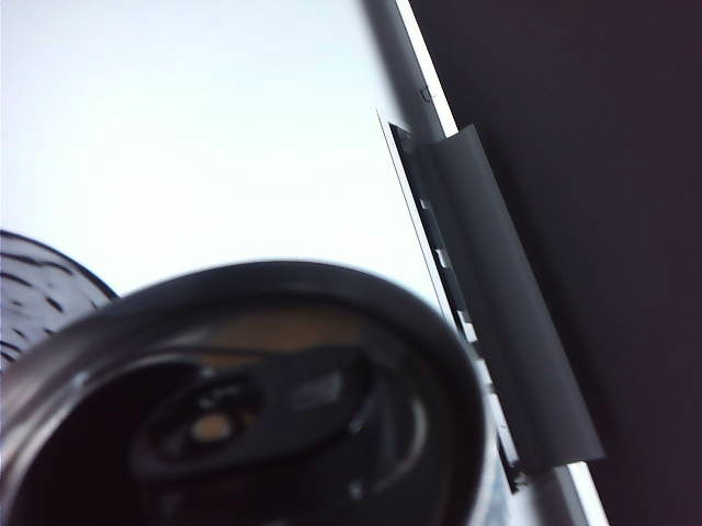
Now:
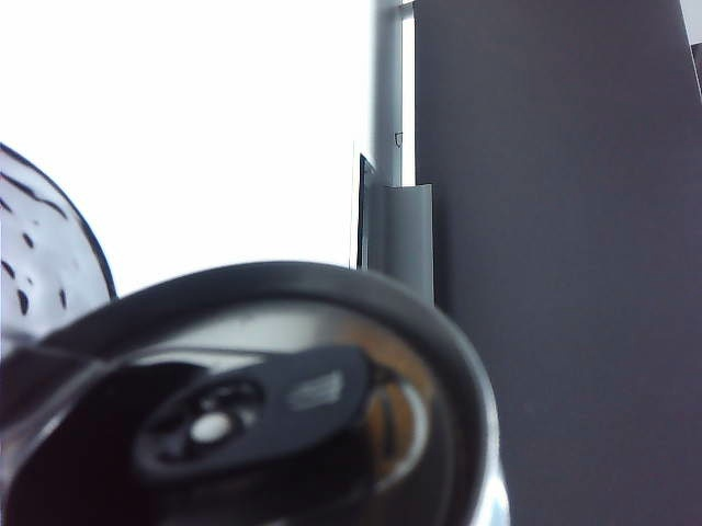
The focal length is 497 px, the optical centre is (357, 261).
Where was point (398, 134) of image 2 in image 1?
[424, 90]
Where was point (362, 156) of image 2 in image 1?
[392, 124]
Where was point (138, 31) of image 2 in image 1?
[130, 95]
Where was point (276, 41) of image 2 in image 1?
[265, 52]
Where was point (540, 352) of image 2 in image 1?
[651, 249]
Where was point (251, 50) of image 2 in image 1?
[243, 71]
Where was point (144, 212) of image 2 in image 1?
[192, 252]
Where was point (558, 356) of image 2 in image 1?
[674, 246]
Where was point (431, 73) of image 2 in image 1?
[435, 17]
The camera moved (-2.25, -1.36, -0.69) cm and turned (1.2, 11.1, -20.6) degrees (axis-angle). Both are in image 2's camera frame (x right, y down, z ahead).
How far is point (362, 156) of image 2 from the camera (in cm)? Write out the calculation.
In image 1: (392, 124)
Lens distortion: small
With the camera's turn undone = (392, 124) rotated by (-1.2, -11.1, 20.6) degrees = (341, 139)
Parallax in x = 341 - 362 = -21 px
Pixels from centre = 341 - 357 = -16 px
Depth = (focal length * move right - pixels from centre * move ahead) / parallax = (497 * (-2.25) - (-16) * (-0.69)) / (-21) = (-1118.25 - 11.04) / (-21) = -1129.29 / (-21) = 53.8 cm
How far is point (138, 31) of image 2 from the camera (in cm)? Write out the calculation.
In image 1: (130, 95)
Lens distortion: small
With the camera's turn undone = (130, 95) rotated by (-1.2, -11.1, 20.6) degrees = (88, -4)
Parallax in x = 88 - 138 = -50 px
Pixels from centre = 88 - 357 = -269 px
Depth = (focal length * move right - pixels from centre * move ahead) / parallax = (497 * (-2.25) - (-269) * (-0.69)) / (-50) = (-1118.25 - 185.61) / (-50) = -1303.86 / (-50) = 26.1 cm
